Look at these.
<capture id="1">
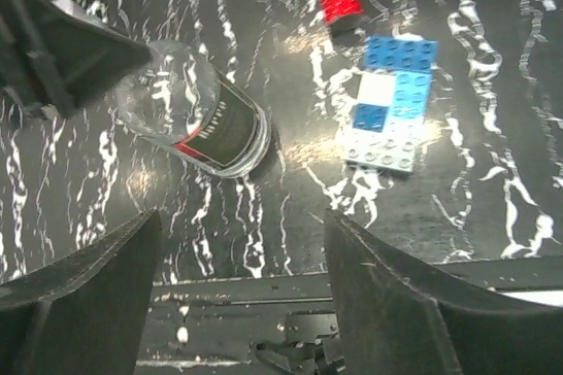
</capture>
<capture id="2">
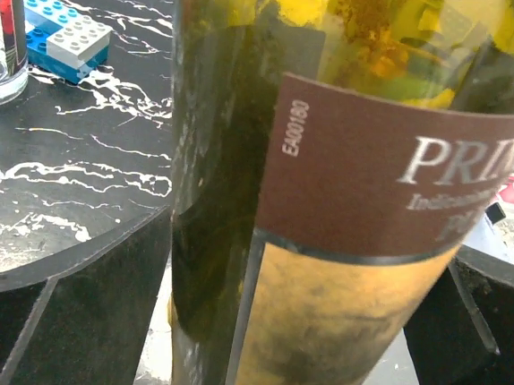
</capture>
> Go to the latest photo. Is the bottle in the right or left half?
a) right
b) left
a) right
